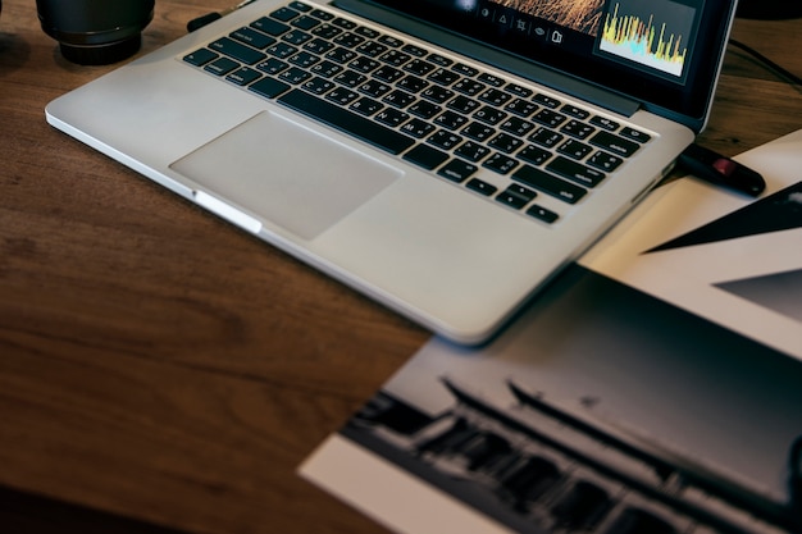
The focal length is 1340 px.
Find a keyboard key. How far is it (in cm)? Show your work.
Pixel: (346, 122)
Edges: (256, 82), (410, 146)
Span in the image = √((410 − 256)² + (146 − 82)²) = 167 px
Actual span ≈ 8.8 cm
Depth = focal length × actual span ÷ span in the image = 1340 × 8.8 ÷ 167 = 70.6 cm
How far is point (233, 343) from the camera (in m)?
0.613
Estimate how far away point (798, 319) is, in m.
0.633
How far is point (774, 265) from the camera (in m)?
0.660
